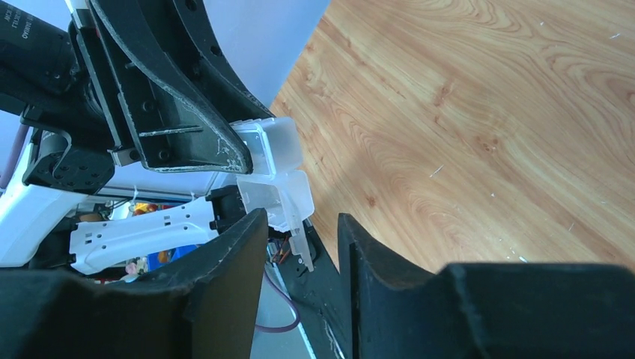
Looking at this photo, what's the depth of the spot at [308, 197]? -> Somewhere near 17.1 cm.
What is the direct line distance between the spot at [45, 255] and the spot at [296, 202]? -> My estimate is 42.9 cm.
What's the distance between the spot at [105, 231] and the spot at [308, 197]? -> Around 40.4 cm.
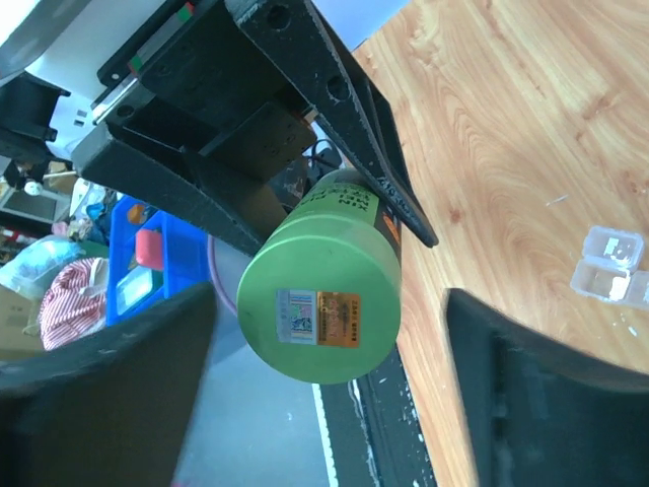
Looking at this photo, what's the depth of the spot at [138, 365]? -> Somewhere near 9.8 cm.
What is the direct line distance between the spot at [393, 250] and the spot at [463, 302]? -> My estimate is 3.5 cm.
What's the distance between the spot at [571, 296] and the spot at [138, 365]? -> Around 37.6 cm.
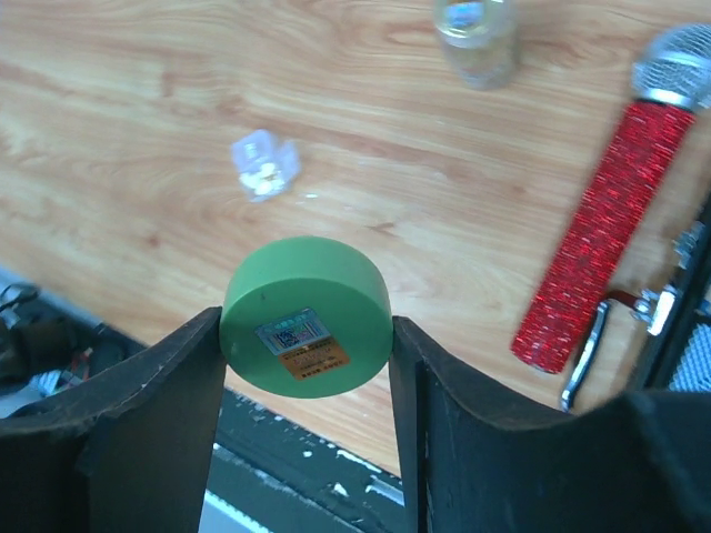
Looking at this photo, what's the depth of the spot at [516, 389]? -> Somewhere near 37.8 cm.
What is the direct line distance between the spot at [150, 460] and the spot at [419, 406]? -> My estimate is 5.1 cm.
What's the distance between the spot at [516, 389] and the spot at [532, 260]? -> Around 10.1 cm.
